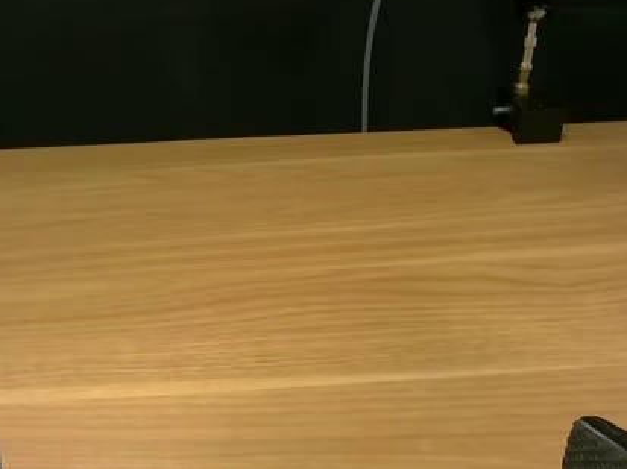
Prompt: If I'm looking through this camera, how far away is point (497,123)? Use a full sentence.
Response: The z-distance from the camera to point (497,123) is 62.8 centimetres.

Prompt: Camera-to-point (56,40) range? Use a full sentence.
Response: Point (56,40) sits 62.6 centimetres from the camera.

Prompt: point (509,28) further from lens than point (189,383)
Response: yes

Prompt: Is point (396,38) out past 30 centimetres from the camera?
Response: yes

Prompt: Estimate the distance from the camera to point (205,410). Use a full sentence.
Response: The image puts point (205,410) at a depth of 29.3 centimetres.

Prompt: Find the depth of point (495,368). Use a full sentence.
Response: From the lens, point (495,368) is about 32.2 centimetres away.

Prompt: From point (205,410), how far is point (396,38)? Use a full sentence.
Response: The actual distance between point (205,410) and point (396,38) is close to 50.7 centimetres.

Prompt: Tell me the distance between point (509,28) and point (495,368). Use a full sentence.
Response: Point (509,28) and point (495,368) sit about 48.0 centimetres from each other.

